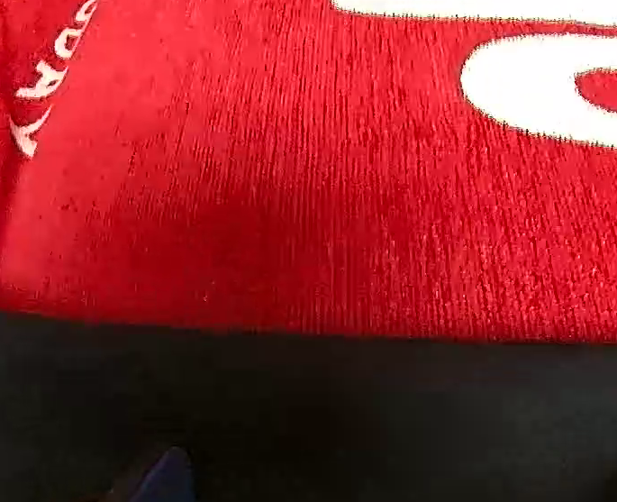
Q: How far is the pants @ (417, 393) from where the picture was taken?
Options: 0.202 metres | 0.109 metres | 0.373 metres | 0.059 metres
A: 0.109 metres
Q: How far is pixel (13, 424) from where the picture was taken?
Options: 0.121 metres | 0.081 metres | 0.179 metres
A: 0.121 metres
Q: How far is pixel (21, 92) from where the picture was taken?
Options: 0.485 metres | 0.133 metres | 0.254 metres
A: 0.254 metres
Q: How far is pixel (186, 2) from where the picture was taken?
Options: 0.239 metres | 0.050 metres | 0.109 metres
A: 0.239 metres
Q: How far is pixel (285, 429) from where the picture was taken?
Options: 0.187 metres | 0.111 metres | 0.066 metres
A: 0.111 metres
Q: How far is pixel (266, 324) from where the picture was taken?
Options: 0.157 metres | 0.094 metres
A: 0.157 metres
